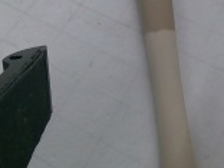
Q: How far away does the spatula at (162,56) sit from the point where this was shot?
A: Around 0.155 m.
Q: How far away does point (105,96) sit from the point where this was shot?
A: Around 0.151 m.
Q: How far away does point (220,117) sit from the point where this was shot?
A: Around 0.145 m.
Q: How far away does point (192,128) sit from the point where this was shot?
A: Around 0.144 m.
